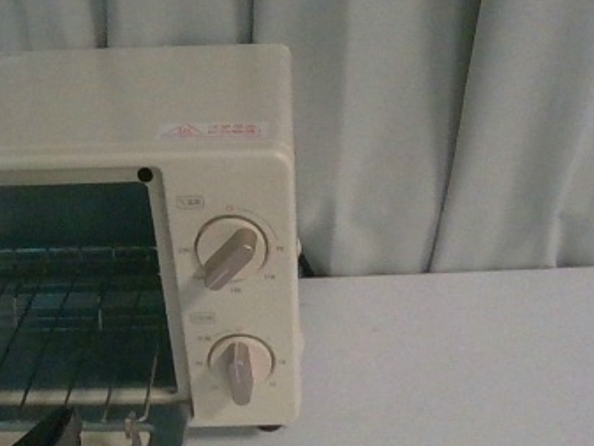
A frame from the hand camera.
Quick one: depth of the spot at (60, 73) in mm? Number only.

449

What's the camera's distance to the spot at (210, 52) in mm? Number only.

488

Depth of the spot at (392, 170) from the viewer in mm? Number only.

552

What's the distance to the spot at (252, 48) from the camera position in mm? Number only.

490

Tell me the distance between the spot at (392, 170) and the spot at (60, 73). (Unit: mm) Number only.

253

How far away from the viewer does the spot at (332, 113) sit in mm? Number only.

515

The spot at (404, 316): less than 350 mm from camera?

Nope

